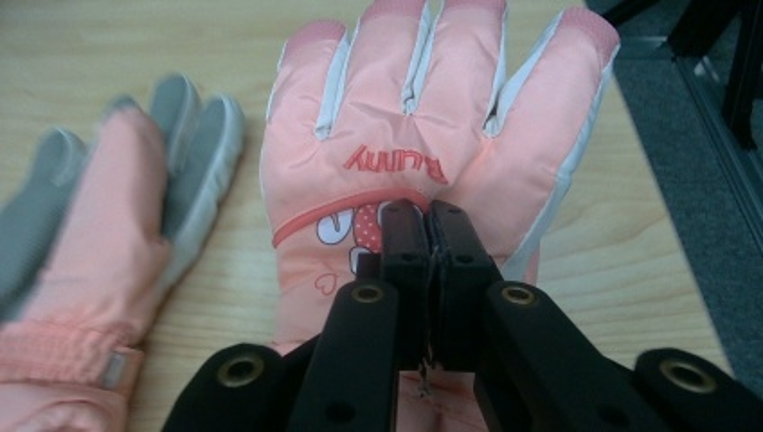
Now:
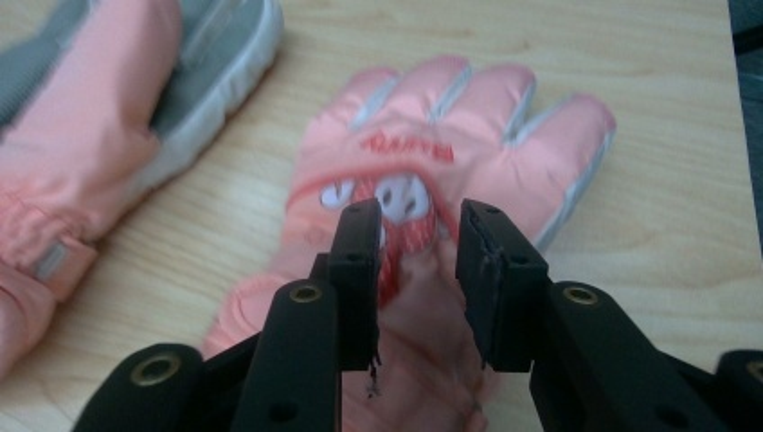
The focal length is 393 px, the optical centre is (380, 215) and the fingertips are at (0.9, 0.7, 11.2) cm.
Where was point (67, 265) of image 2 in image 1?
[126, 370]
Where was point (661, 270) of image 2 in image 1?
[596, 234]
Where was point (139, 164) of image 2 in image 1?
[162, 268]
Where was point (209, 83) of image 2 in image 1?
[198, 182]
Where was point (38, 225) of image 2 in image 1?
[96, 344]
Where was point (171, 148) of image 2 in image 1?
[181, 246]
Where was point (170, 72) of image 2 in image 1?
[166, 182]
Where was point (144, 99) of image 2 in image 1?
[154, 212]
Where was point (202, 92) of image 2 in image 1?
[195, 191]
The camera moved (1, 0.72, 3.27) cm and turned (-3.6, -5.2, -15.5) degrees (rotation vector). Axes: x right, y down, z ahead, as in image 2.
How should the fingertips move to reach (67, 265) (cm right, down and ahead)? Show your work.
Match in image 1: (126, 370)
Lens distortion: small
Corrected for the turn = (126, 370) rotated by (3.6, 5.2, 15.5) degrees = (151, 272)
Shift in x = 151 - 67 = 84 px
Pixels from centre = 151 - 380 = -229 px
Depth = (focal length * move right - pixels from centre * move ahead) / shift = (393 * 1 - (-229) * 3.27) / 84 = (393 - (-748.83)) / 84 = 1141.83 / 84 = 13.6 cm
Right of the camera ~ -11.0 cm
Down from the camera ~ 1.8 cm
Offset = (right, down, depth) - fingertips = (-11.0, 1.8, 13.6) - (0.9, 0.7, 11.2) = (-11.9, 1.1, 2.4) cm
Between the fingers? no
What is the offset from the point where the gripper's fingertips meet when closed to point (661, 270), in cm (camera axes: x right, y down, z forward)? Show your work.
Match in image 1: (596, 234)
Lens distortion: small
Corrected for the turn = (596, 234) rotated by (3.6, 5.2, 15.5) degrees = (633, 275)
Shift in x = 633 - 661 = -28 px
Pixels from centre = 633 - 380 = 253 px
Depth = (focal length * move right - pixels from centre * move ahead) / shift = (393 * 1 - 253 * 3.27) / (-28) = (393 - 827.31) / (-28) = -434.31 / (-28) = 15.5 cm
Right of the camera = (x - centre x) * depth / focal length = (661 - 380) * 15.5 / 393 = 11.1 cm
Down from the camera = (y - centre y) * depth / focal length = (270 - 215) * 15.5 / 393 = 2.2 cm
Offset = (right, down, depth) - fingertips = (11.1, 2.2, 15.5) - (0.9, 0.7, 11.2) = (10.2, 1.5, 4.3) cm
Between the fingers? no
